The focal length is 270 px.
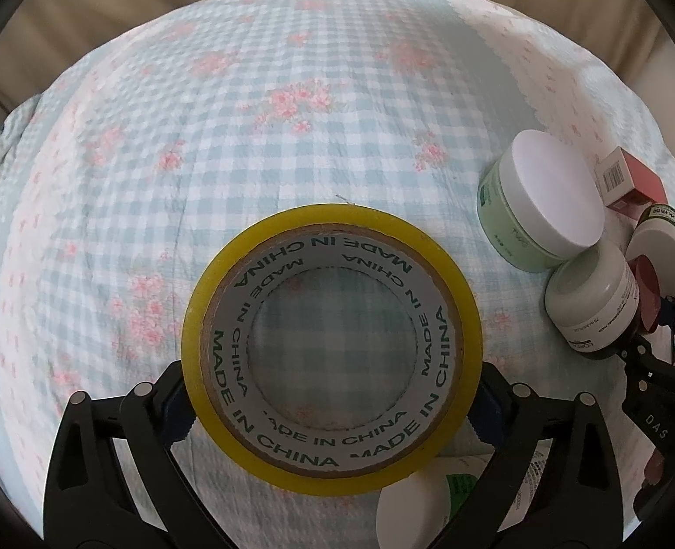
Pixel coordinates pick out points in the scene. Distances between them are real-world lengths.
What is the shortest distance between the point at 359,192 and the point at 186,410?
0.403 feet

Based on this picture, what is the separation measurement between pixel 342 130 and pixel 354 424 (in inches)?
6.07

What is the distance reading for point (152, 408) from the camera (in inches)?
2.45

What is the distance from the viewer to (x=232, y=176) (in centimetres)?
13.4

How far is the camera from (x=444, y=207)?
0.130m

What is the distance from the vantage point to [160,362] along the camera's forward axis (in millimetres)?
109

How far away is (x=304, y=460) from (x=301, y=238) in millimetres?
75

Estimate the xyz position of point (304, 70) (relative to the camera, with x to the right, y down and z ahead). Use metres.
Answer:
(-0.024, -0.151, 0.158)

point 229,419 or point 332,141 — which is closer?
point 229,419

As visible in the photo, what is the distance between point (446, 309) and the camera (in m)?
0.083

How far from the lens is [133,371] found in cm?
10.7

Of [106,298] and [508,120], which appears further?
[508,120]

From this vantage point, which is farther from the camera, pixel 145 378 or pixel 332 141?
pixel 332 141

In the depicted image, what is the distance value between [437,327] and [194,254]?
0.116m

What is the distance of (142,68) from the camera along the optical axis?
160 millimetres

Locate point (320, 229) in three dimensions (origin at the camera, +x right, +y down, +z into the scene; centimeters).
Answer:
(-0.6, -1.4, 8.6)

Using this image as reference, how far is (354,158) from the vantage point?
137 millimetres

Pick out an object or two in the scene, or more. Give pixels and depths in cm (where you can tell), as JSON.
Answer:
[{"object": "checked floral cloth", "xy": [202, 167], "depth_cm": 13.6}, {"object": "yellow tape roll", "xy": [329, 355]}]
